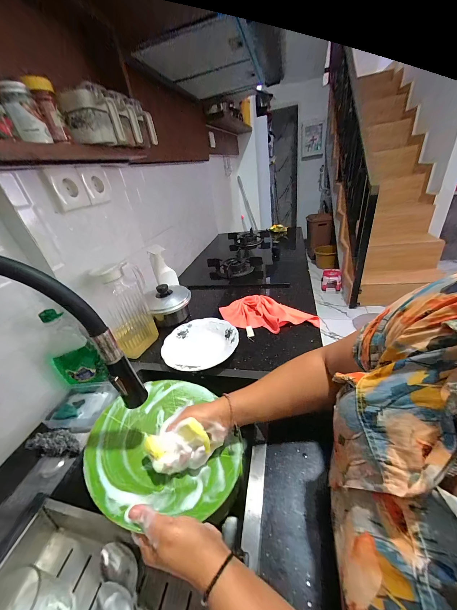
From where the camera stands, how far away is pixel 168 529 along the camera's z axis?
0.256m

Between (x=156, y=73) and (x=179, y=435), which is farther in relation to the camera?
(x=156, y=73)

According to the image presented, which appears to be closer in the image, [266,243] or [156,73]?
[156,73]

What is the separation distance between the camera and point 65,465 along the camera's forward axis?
0.421 m

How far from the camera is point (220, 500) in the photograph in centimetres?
31.4

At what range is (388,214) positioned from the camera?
2.084 m

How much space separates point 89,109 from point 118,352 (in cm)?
47.6

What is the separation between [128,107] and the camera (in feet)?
1.617

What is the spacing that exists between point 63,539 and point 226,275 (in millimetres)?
879

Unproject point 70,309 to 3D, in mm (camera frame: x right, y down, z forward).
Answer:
(-184, 5, 259)

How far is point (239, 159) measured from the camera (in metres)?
2.304

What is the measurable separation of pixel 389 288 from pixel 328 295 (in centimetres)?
52.2

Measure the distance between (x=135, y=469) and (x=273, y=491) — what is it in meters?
0.216

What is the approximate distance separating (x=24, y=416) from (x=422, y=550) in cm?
66.7

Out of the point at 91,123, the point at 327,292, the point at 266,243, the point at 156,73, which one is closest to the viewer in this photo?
the point at 91,123

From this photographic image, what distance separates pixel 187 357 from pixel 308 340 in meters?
0.335

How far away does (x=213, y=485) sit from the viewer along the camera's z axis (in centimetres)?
33.5

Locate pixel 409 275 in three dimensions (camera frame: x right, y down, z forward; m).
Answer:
(1.715, -0.275, 2.112)

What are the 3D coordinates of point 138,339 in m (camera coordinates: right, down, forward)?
(-0.265, 0.101, 0.653)

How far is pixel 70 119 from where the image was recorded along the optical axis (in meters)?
0.435

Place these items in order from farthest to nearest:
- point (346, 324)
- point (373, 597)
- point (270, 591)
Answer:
point (346, 324) → point (270, 591) → point (373, 597)

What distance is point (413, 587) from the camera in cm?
14.6

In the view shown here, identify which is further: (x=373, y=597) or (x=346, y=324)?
(x=346, y=324)
